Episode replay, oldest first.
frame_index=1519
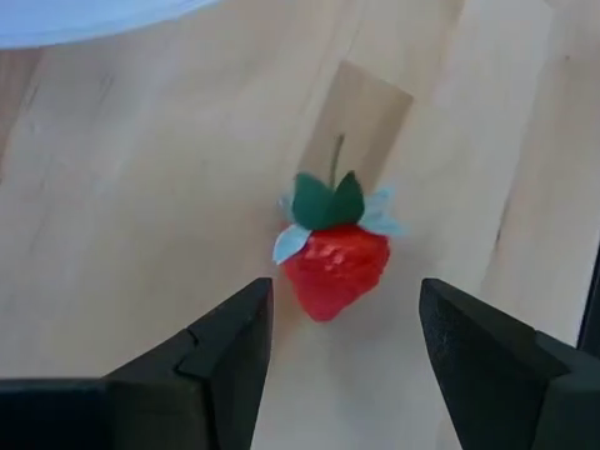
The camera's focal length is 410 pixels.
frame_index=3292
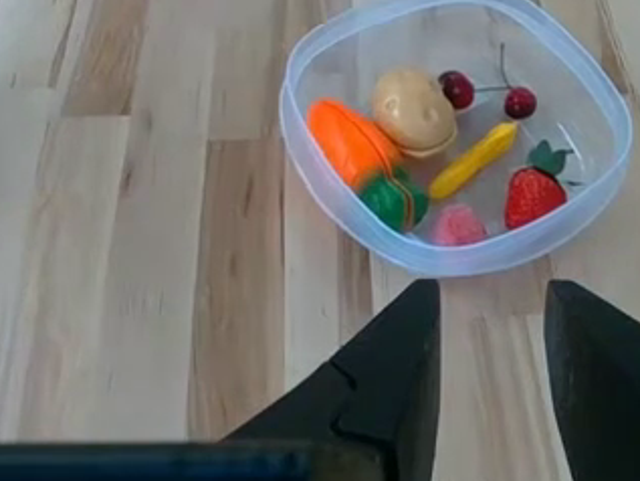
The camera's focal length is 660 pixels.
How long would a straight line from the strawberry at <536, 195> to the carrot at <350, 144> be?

10.2 centimeters.

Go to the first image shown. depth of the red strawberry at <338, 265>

11.6 centimeters.

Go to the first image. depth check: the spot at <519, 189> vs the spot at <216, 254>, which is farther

The spot at <519, 189>.

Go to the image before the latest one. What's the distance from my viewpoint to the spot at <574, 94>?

16.8 centimeters.

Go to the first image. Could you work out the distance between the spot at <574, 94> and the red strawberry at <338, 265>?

13.7 centimeters.

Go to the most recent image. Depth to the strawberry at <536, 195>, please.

33.4 centimeters.

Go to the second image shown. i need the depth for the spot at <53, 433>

31.9 centimeters.

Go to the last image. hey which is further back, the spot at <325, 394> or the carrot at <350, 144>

The carrot at <350, 144>.

